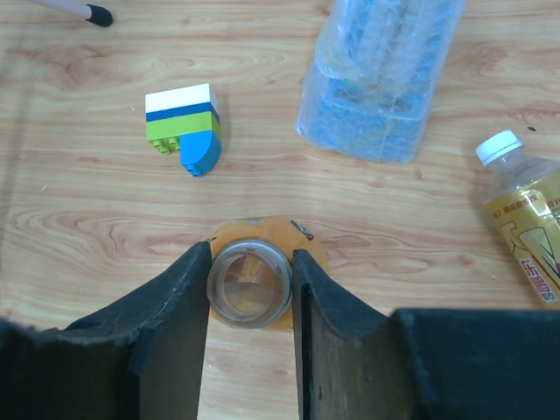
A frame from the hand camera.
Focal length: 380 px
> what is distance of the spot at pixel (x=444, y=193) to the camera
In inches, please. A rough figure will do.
13
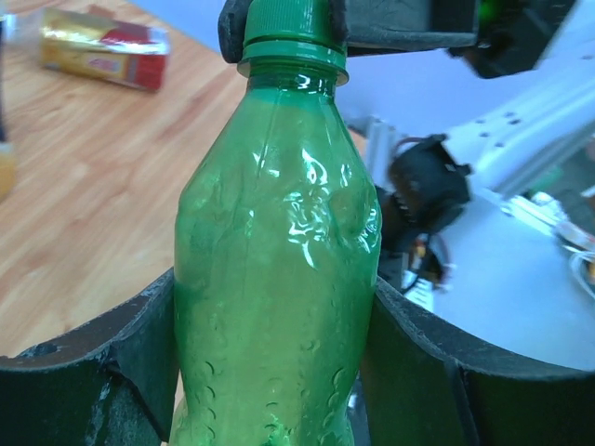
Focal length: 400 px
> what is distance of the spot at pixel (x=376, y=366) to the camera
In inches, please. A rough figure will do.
4
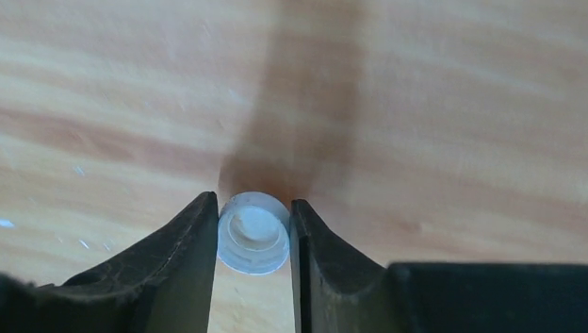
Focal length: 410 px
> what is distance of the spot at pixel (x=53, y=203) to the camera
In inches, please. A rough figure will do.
7
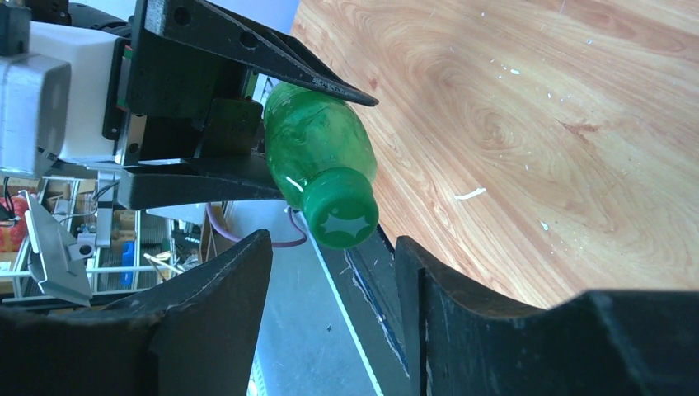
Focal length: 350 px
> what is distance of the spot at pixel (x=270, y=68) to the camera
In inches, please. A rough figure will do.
7
